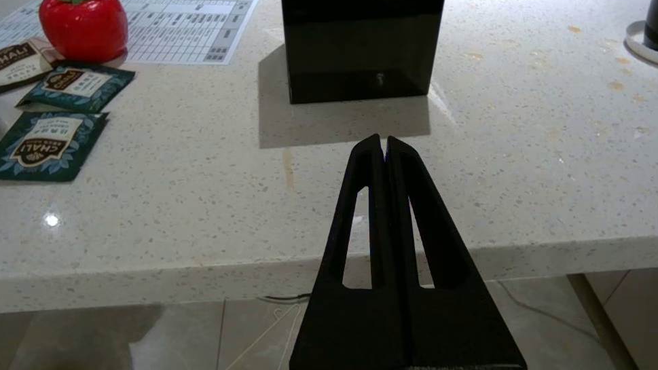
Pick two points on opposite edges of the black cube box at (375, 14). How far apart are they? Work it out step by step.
Real size: about 12.9 cm
Edges: (283, 14), (441, 14)
Apparent size = 441 - 283 = 158 px
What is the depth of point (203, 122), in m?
0.390
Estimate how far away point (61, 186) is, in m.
0.328
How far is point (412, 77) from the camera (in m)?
0.409
